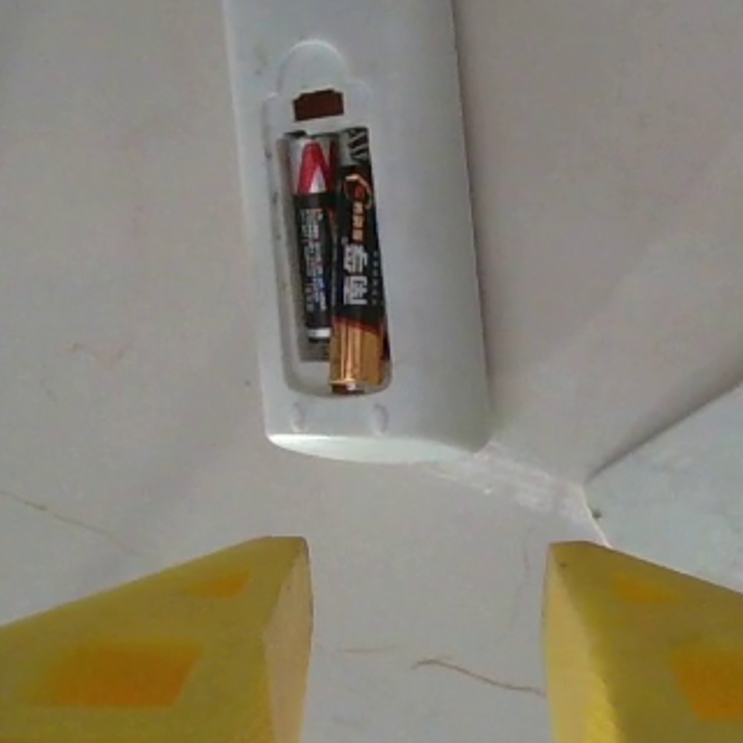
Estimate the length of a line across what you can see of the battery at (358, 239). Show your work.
Real span: about 5.1 cm
Edges: (358, 128), (358, 391)
Apparent span = 391 - 128 = 263 px
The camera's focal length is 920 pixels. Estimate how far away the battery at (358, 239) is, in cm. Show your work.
Depth = focal length * real span / apparent span = 920 * 5.1 / 263 = 17.8 cm
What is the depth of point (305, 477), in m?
0.215
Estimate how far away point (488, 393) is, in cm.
19.2
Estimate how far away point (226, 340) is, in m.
0.221
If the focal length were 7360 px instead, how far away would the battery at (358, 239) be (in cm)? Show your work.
Depth = focal length * real span / apparent span = 7360 * 5.1 / 263 = 142.7 cm
